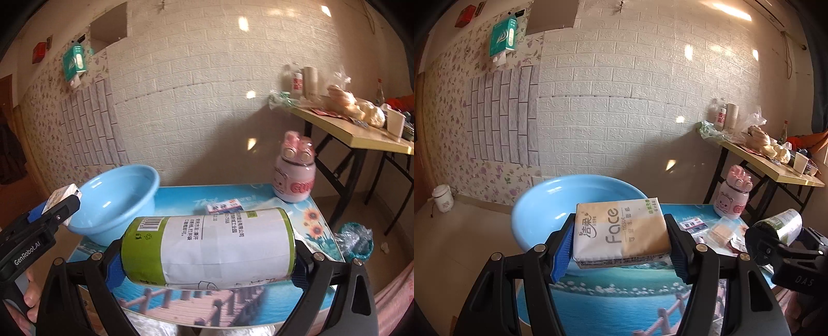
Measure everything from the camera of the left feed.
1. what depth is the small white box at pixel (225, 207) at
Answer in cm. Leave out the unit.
33.2
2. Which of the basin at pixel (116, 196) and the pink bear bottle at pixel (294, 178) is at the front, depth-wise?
pink bear bottle
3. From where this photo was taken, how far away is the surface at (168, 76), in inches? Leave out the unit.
26.3
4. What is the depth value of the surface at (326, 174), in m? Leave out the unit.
0.510
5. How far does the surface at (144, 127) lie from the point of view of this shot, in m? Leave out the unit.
0.830
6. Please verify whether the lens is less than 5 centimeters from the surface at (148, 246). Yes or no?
No.
